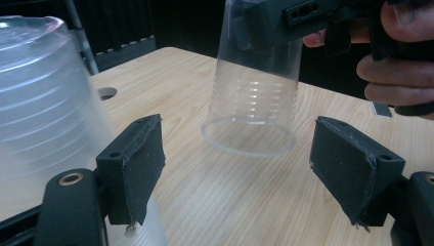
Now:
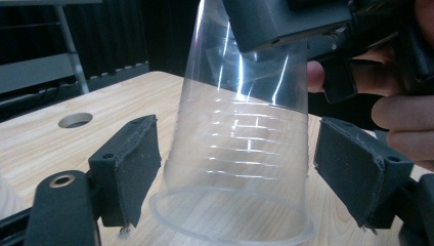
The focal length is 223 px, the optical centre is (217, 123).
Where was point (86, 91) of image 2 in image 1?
[94, 68]
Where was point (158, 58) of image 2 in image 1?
[164, 33]
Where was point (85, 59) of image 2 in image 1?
[91, 36]
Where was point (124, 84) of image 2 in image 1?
[140, 60]
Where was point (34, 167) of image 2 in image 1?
hidden
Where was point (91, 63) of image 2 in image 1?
[97, 39]
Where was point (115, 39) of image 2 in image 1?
[118, 13]
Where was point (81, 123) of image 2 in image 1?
[107, 96]
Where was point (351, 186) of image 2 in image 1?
on the gripper
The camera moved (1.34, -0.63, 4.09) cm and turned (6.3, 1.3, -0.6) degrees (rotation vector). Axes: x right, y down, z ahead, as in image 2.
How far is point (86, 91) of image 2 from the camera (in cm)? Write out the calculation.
Match in image 1: (94, 68)
Lens distortion: small
Without the rotation = (94, 68) rotated by (-6.3, -1.3, 0.6) degrees = (90, 92)
Parallax in x = 90 - 86 = 4 px, too small to triangulate
Estimated depth ≈ 159.5 cm
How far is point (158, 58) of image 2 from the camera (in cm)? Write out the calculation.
Match in image 1: (164, 33)
Lens distortion: small
Without the rotation = (164, 33) rotated by (-6.3, -1.3, 0.6) degrees = (161, 59)
Parallax in x = 161 - 158 = 3 px, too small to triangulate
Estimated depth ≈ 147.0 cm
